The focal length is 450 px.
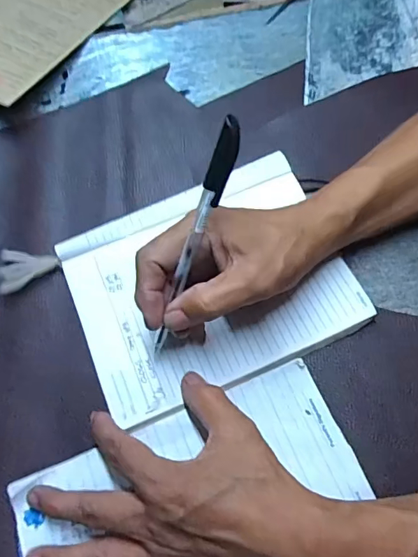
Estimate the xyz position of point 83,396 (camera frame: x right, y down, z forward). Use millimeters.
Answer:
(-86, 82, 317)

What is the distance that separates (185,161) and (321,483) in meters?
0.281

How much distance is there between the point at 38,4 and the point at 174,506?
49.9 centimetres

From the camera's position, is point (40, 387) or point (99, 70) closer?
point (40, 387)

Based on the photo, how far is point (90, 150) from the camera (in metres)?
0.419

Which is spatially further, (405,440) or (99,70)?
(99,70)

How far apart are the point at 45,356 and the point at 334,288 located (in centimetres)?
21.5

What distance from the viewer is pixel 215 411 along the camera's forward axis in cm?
27.1

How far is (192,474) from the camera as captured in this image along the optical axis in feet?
0.802

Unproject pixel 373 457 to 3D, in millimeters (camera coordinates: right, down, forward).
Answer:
(108, 118, 287)

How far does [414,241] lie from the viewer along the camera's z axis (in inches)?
13.95

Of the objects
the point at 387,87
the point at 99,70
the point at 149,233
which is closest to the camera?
the point at 149,233

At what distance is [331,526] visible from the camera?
8.57 inches

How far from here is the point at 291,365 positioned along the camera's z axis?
31.0cm

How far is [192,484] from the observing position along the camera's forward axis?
0.787 feet

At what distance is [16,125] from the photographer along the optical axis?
1.419 feet

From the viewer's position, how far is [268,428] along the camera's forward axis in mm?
298

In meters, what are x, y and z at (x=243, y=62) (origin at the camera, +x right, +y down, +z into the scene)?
(0.035, -0.211, 0.452)

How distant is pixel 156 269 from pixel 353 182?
0.484ft

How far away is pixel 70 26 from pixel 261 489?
474mm

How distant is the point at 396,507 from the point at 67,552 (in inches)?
7.36

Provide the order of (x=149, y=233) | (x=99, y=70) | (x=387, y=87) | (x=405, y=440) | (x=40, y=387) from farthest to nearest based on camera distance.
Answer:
(x=99, y=70), (x=387, y=87), (x=149, y=233), (x=40, y=387), (x=405, y=440)

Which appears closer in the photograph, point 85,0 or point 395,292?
point 395,292
